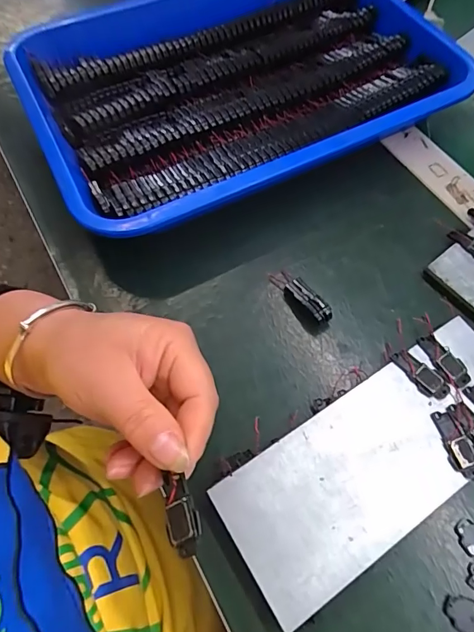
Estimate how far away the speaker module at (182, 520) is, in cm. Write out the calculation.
Endpoints: (177, 473), (186, 557)
True size ≈ 3.6 cm
Apparent size = √((186 - 177)² + (557 - 473)²) = 84 px
Focal length ≈ 440 px
Depth = focal length · true size / apparent size = 440 · 3.6 / 84 = 18.9 cm
